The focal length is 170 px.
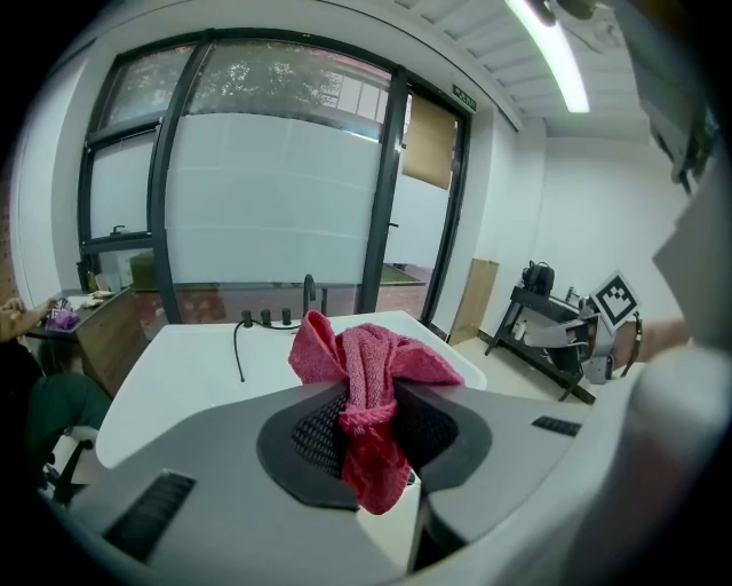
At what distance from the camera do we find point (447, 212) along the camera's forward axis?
154.8 cm

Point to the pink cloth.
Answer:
(364,389)

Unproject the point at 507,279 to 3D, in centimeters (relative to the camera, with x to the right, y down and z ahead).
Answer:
(158.9, -14.7, 162.9)

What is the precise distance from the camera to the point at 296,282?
48.64 inches

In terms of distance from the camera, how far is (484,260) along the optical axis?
1532 millimetres

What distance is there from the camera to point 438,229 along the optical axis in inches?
62.16

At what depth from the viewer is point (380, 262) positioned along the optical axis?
1437mm

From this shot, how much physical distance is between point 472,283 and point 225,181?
2.18 metres

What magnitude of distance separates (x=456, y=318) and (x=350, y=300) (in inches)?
43.40

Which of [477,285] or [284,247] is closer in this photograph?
[284,247]

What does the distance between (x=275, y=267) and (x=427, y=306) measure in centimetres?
158.2

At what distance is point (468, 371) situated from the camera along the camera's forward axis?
70.5cm

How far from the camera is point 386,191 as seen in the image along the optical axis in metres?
1.21

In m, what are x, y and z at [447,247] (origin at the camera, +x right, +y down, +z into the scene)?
(0.838, -0.466, 1.654)

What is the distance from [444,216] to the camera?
61.01 inches

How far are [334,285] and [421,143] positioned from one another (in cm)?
144.2

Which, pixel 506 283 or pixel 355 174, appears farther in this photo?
pixel 506 283

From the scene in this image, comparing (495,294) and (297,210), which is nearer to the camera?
(297,210)

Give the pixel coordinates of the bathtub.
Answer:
(193, 367)
